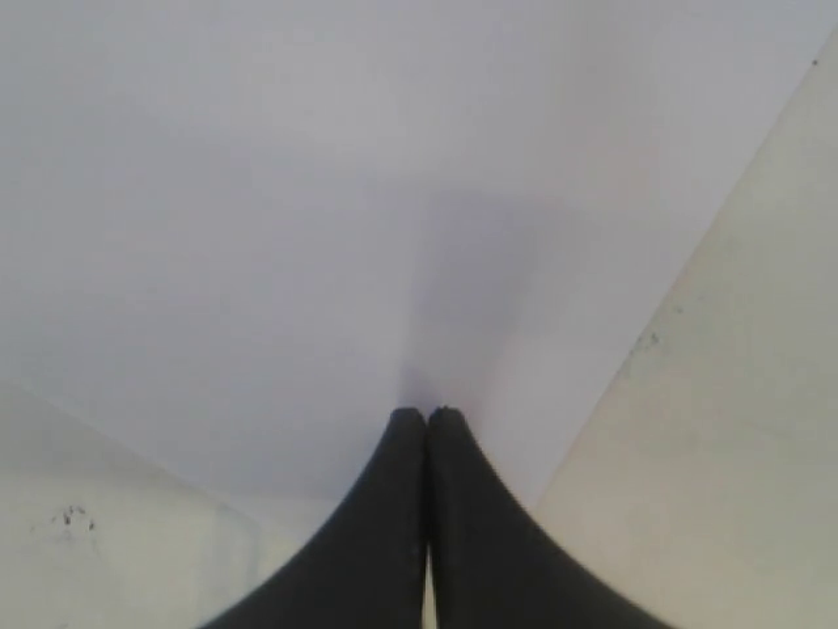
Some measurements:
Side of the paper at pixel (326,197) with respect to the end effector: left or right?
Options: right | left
left
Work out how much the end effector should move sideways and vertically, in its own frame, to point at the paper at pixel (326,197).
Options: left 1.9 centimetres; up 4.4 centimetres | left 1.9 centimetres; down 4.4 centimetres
left 1.9 centimetres; up 4.4 centimetres
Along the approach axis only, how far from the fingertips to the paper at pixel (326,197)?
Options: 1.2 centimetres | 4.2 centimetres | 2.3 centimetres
2.3 centimetres
